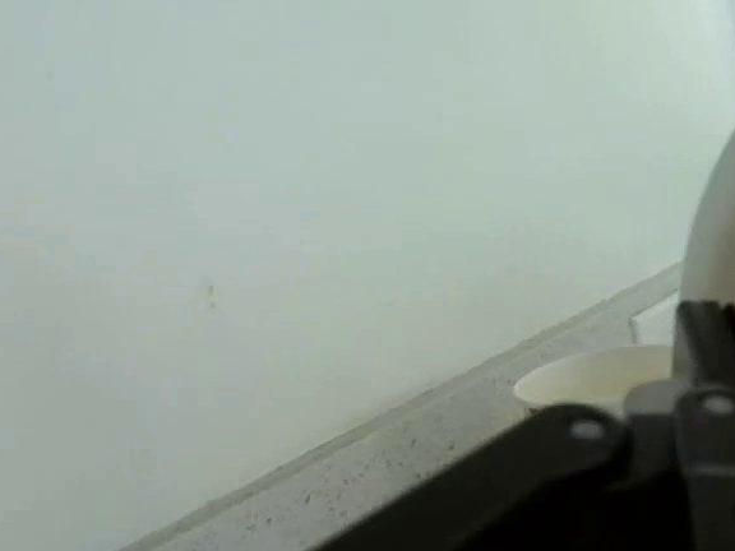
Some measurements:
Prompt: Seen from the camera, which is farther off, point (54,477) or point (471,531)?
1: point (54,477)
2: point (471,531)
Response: 1

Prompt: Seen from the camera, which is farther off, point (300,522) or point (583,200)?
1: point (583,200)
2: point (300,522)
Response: 1

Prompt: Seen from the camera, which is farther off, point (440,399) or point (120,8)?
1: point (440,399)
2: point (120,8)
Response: 1

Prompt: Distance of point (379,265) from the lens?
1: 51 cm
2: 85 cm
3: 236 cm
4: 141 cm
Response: 1

